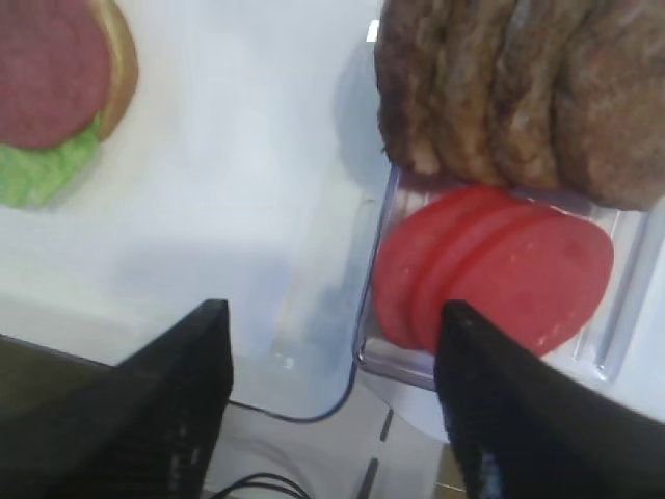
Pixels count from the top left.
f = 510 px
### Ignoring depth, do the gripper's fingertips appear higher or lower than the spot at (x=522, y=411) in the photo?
Higher.

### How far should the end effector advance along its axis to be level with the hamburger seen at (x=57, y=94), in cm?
15.8cm.

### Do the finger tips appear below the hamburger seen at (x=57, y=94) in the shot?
Yes.

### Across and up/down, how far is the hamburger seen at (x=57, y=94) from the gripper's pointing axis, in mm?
Left by 136mm, up by 39mm.

